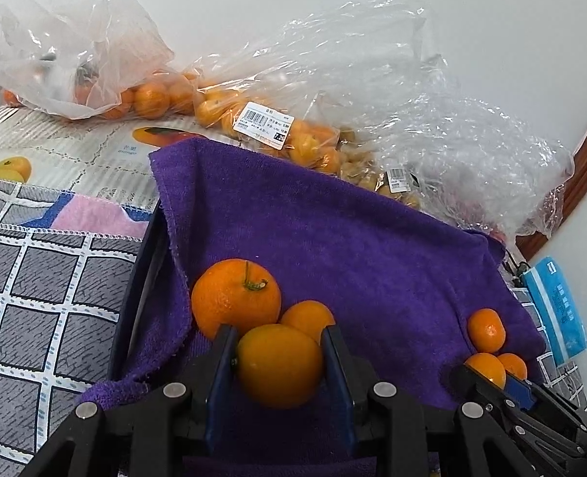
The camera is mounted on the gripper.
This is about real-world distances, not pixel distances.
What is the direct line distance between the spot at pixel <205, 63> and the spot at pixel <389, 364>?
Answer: 349mm
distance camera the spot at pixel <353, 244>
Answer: 245mm
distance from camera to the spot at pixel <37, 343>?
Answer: 96mm
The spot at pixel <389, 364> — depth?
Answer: 174mm
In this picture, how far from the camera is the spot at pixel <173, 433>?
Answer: 57mm
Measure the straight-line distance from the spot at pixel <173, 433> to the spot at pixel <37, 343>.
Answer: 100mm
